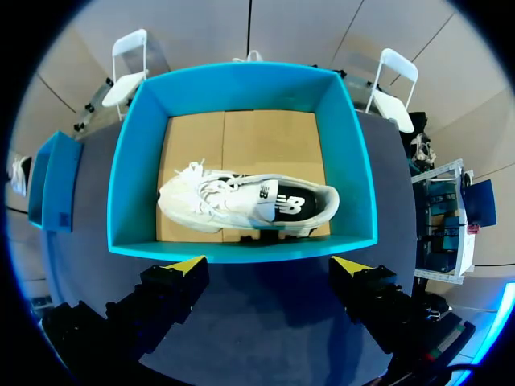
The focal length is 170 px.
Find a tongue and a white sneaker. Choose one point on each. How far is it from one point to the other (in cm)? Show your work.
Tongue: pixel (253, 200), depth ≈ 21.0 cm
White sneaker: pixel (210, 201), depth ≈ 22.4 cm
Gap in the image plane ≈ 6.1 cm
Depth gap = 22.4 − 21.0 = 1.4 cm
Straight-line distance = √(gap in the image plane² + depth gap²) = √(6.1² + 1.4²) = 6.3 cm
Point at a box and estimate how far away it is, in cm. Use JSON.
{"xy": [228, 86], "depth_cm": 26.6}
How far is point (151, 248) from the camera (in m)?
0.18
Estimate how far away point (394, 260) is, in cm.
33.3
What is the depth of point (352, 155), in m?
0.24
